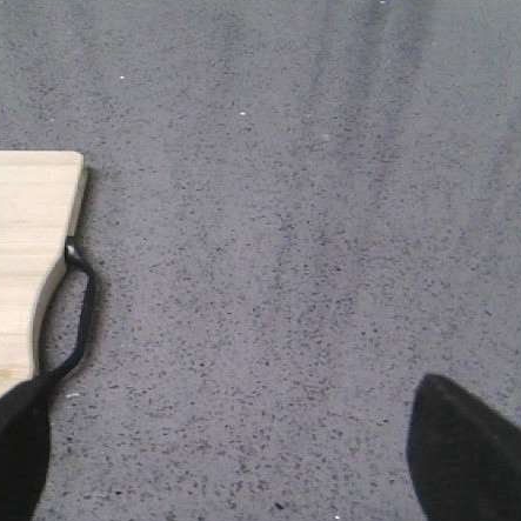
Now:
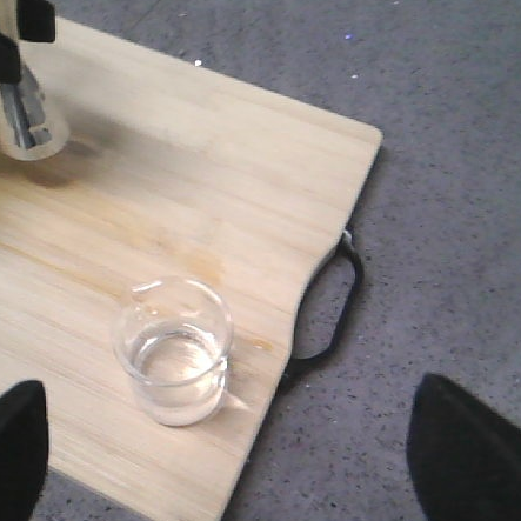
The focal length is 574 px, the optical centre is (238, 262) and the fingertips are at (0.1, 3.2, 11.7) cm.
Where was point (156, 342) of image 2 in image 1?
out of view
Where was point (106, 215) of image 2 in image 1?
out of view
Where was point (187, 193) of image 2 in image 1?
out of view
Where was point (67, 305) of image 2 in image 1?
out of view
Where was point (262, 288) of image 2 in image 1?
out of view
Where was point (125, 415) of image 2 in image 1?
out of view
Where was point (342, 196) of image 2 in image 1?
[56, 216]
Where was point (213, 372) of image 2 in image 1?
out of view
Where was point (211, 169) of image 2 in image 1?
out of view
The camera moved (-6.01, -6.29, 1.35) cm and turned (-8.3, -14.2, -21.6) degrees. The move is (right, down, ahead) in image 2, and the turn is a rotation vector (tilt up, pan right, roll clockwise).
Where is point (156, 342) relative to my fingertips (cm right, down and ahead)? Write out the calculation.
Match in image 1: out of view, so can't triangulate
Estimated depth ≈ 29.0 cm
Right of the camera = (x - centre x) * depth / focal length = (156 - 238) * 29.0 / 574 = -4.1 cm
Down from the camera = (y - centre y) * depth / focal length = (342 - 262) * 29.0 / 574 = 4.0 cm
From the fingertips = (right, down, depth) - fingertips = (-4.1, 4.0, 29.0) - (0.1, 3.2, 11.7) = (-4.2, 0.8, 17.3) cm
Between the fingers? no
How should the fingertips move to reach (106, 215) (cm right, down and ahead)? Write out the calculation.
Match in image 1: out of view, so can't triangulate
Estimated depth ≈ 33.4 cm
Right of the camera = (x - centre x) * depth / focal length = (106 - 238) * 33.4 / 574 = -7.7 cm
Down from the camera = (y - centre y) * depth / focal length = (215 - 262) * 33.4 / 574 = -2.7 cm
From the fingertips = (right, down, depth) - fingertips = (-7.7, -2.7, 33.4) - (0.1, 3.2, 11.7) = (-7.8, -5.9, 21.7) cm
Between the fingers? no
